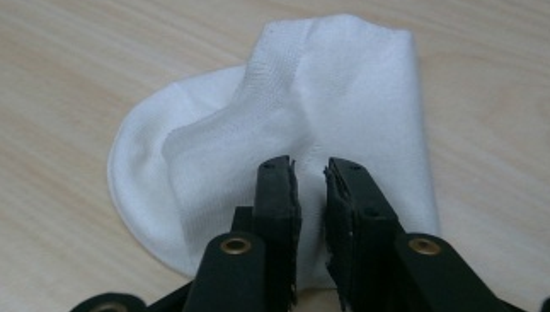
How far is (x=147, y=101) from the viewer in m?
0.135

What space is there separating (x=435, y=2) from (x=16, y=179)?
0.171m

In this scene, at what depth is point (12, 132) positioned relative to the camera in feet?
0.435

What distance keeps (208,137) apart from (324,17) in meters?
0.067

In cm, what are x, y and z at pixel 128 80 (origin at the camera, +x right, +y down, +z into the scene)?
(-5.5, -2.8, 14.0)

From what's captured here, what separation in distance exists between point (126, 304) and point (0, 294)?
76 mm

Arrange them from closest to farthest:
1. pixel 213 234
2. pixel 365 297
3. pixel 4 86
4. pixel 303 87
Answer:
pixel 365 297 < pixel 213 234 < pixel 303 87 < pixel 4 86

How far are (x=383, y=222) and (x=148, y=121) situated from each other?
8.8 centimetres

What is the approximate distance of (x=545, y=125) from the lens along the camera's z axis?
127mm

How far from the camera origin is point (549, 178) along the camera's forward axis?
4.70 inches

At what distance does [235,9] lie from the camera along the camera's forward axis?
15.4 cm

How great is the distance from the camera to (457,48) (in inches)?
5.60

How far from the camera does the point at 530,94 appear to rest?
0.436ft

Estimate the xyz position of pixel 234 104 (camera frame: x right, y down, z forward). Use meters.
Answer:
(-0.013, -0.016, 0.119)

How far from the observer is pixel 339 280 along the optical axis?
0.082 m

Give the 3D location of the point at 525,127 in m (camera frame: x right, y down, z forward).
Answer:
(0.087, -0.010, 0.128)

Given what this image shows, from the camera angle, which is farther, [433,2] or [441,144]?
[433,2]

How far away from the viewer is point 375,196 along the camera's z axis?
80mm

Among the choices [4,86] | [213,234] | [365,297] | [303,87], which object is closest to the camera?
[365,297]

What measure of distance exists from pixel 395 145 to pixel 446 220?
0.031 m

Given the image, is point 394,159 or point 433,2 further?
point 433,2

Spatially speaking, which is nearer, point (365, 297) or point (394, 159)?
point (365, 297)

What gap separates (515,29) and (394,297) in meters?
0.128
